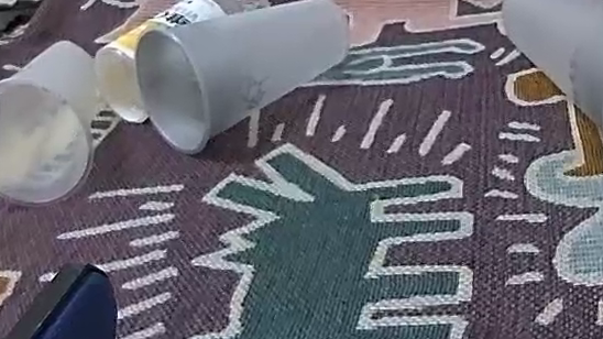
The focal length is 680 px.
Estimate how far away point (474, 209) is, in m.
0.358
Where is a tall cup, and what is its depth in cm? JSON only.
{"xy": [207, 77], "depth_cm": 40.8}
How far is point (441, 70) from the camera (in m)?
0.509
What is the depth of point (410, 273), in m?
0.319
